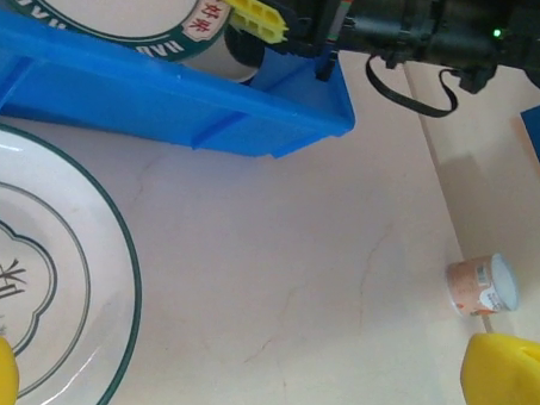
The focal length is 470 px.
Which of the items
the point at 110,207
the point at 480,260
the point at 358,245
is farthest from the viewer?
the point at 480,260

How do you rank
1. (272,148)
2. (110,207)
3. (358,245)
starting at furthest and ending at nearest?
(358,245)
(272,148)
(110,207)

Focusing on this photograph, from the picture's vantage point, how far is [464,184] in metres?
0.782

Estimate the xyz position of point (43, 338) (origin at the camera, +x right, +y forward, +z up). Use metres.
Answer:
(-0.121, 0.244, -0.073)

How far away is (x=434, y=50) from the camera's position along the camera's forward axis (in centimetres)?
31.7

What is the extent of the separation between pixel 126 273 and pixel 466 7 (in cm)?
27.1

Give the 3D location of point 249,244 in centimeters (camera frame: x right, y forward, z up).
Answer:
(-1.8, 39.2, -3.5)

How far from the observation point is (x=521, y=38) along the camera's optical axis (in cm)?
28.8

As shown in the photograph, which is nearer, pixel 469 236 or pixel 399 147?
pixel 399 147

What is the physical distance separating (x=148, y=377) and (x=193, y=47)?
8.28 inches

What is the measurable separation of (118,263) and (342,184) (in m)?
0.313

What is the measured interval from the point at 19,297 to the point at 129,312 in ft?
0.202

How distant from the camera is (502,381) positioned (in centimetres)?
8.6

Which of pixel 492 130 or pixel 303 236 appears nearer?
pixel 303 236

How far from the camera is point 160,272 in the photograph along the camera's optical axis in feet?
1.044

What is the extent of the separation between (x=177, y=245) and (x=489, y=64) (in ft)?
0.812

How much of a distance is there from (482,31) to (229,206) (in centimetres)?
22.0

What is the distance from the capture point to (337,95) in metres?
0.386

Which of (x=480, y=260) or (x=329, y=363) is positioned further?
(x=480, y=260)

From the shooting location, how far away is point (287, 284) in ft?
1.356

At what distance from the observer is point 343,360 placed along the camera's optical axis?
43.8 centimetres

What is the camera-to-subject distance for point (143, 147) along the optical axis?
1.114 ft

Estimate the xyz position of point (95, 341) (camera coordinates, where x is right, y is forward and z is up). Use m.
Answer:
(-0.099, 0.261, -0.079)
